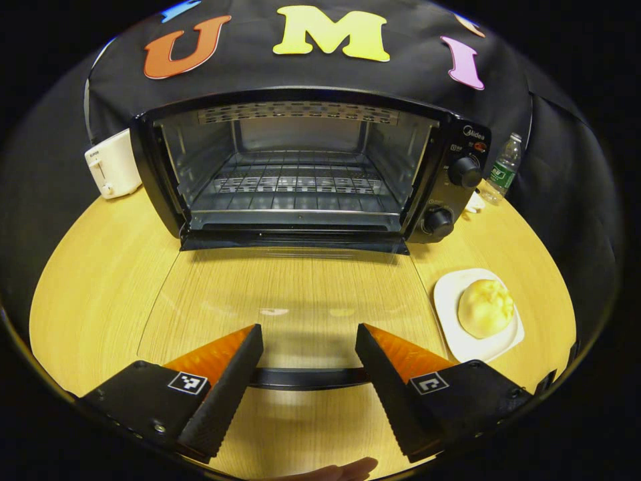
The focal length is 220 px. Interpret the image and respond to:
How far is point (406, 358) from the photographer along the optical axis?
0.304 ft

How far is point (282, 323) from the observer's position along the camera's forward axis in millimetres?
176

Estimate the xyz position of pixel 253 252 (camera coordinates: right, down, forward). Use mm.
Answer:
(-76, 15, 234)

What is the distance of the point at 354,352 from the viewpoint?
16.0 centimetres

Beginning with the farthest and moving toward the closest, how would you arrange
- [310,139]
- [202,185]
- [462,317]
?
[310,139], [202,185], [462,317]

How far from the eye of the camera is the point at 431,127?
14.4 cm

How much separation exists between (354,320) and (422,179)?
0.529 ft

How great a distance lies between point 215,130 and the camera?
227 millimetres

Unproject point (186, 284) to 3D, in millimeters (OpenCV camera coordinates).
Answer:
(-145, 53, 194)

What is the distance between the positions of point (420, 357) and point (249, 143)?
15.41 inches

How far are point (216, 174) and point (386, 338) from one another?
0.290 meters

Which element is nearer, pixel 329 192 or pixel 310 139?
pixel 329 192

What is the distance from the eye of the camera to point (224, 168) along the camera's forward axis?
0.907ft

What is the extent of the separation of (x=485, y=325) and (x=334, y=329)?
0.154 metres

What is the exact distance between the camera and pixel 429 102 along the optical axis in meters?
0.127

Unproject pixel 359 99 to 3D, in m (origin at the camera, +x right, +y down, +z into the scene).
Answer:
(0.031, -0.123, 0.128)

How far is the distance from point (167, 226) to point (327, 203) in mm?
187

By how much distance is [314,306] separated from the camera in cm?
19.1

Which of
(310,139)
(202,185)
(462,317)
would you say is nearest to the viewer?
(462,317)

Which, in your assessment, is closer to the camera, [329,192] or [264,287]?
[264,287]

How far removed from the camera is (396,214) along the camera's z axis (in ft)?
0.719

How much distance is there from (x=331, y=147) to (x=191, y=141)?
0.777 ft
